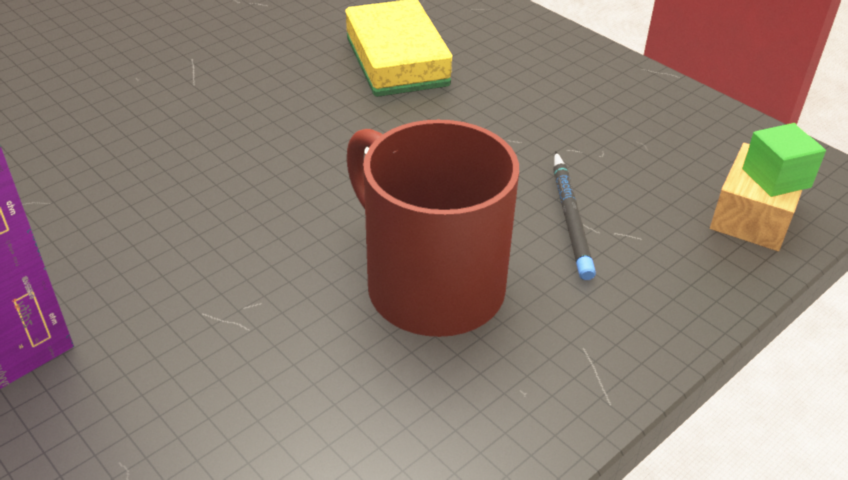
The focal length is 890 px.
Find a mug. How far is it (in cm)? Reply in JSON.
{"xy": [431, 247], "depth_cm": 42.1}
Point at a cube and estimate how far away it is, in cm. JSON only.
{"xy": [783, 159], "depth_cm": 48.6}
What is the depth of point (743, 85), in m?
1.93
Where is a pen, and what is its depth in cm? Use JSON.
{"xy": [573, 220], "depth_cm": 52.0}
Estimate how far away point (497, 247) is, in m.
0.44
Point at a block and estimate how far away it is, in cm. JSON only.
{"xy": [752, 209], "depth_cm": 50.8}
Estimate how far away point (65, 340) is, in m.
0.45
